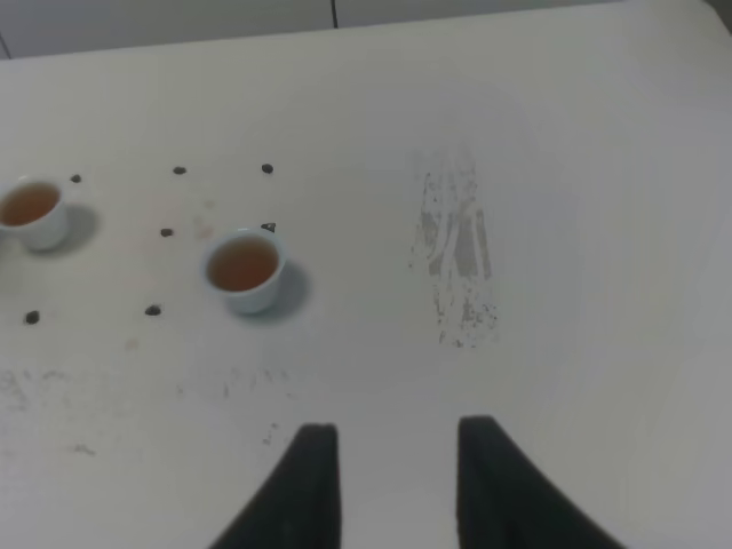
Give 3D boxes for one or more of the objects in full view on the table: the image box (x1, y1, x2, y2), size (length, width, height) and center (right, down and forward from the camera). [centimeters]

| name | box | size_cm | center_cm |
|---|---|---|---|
| small white cup | [201, 228, 286, 315] | [5.3, 4.9, 4.5] | [-7.6, 0.4, 45.4] |

